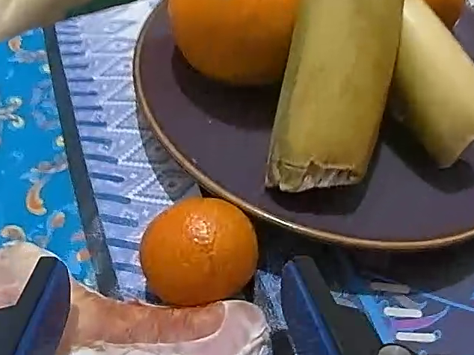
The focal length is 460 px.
Q1. What's the grasp width for the orange seen at (198, 253)?
[A] 6 centimetres
[B] 4 centimetres
A1. B

Q2. Compute the depth of the orange seen at (198, 253) in camera coordinates.
[A] 13 centimetres
[B] 22 centimetres
[C] 36 centimetres
[D] 8 centimetres
A2. A

Q3. Please report the distance between the lens and the dark round plate seen at (214, 128).
[A] 3 centimetres
[B] 10 centimetres
[C] 18 centimetres
[D] 5 centimetres
A3. C

